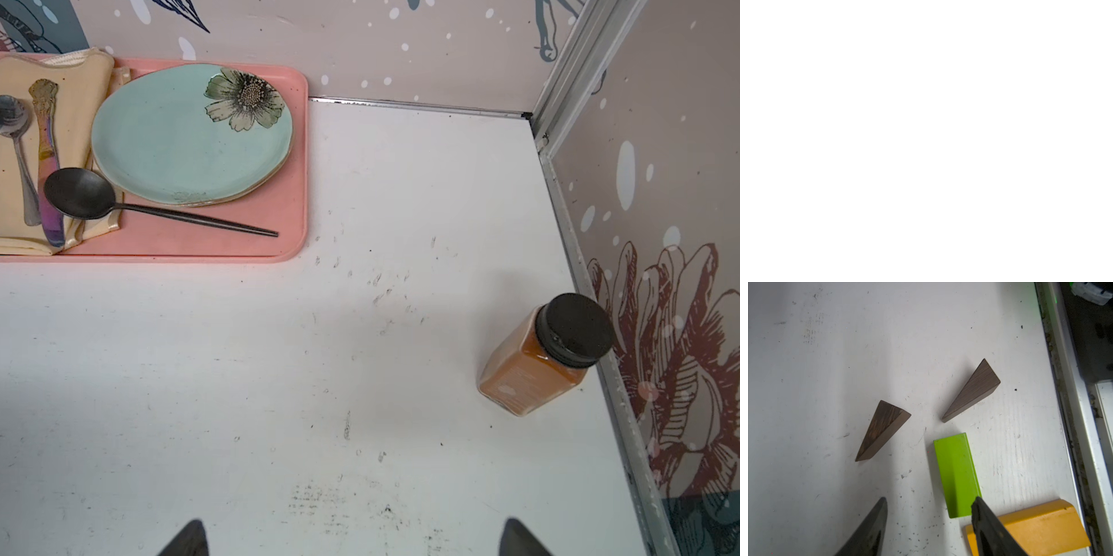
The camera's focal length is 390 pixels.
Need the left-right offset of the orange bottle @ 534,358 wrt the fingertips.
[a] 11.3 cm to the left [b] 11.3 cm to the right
b
